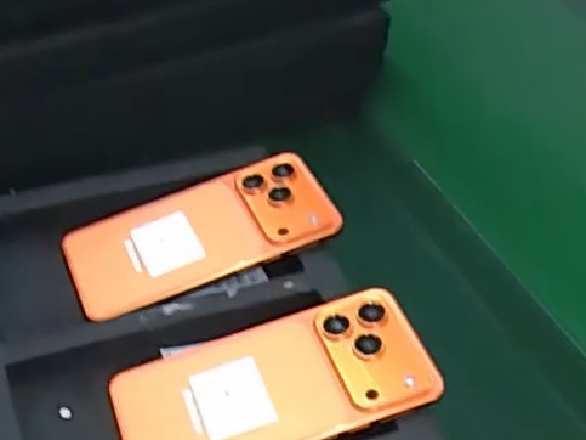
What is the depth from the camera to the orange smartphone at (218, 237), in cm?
47.9
